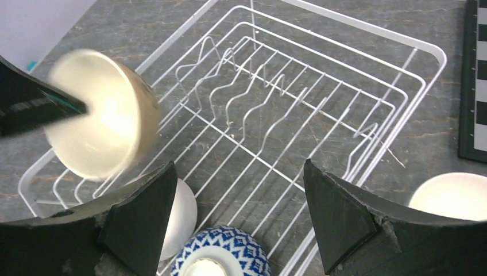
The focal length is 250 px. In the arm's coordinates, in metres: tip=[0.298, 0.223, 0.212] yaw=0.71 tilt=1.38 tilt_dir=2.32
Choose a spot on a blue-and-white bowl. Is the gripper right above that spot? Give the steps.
Blue-and-white bowl: at (222, 252)
Going straight down, the gripper lands at: (269, 222)
Offset right in the image ~ -0.043 m
Offset up in the image ~ -0.039 m
Image right, in the arm's axes = (cos(yaw), sin(yaw)) = (cos(0.71), sin(0.71)) = (0.758, 0.652)
Image up, in the arm's axes = (-sin(yaw), cos(yaw)) = (-0.652, 0.758)
Move = offset right * image right + offset up * image up = -0.043 * (0.758, 0.652) + (-0.039) * (-0.652, 0.758) = (-0.007, -0.058) m
Goal = tip + move = (0.298, 0.223) + (-0.007, -0.058) = (0.291, 0.165) m
Length of the move = sqrt((-0.007)**2 + (-0.058)**2) = 0.058 m
Lined up (within 0.02 m)? 0.058 >= 0.02, so no
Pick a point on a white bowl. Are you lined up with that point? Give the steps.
White bowl: at (100, 141)
Going straight down, the gripper lands at: (269, 222)
Offset right in the image ~ -0.165 m
Offset up in the image ~ 0.066 m
Image right, in the arm's axes = (cos(yaw), sin(yaw)) = (cos(0.71), sin(0.71)) = (0.758, 0.652)
Image up, in the arm's axes = (-sin(yaw), cos(yaw)) = (-0.652, 0.758)
Move = offset right * image right + offset up * image up = -0.165 * (0.758, 0.652) + 0.066 * (-0.652, 0.758) = (-0.168, -0.058) m
Goal = tip + move = (0.298, 0.223) + (-0.168, -0.058) = (0.130, 0.165) m
Length of the move = sqrt((-0.168)**2 + (-0.058)**2) = 0.178 m
Lined up (within 0.02 m)? 0.178 >= 0.02, so no
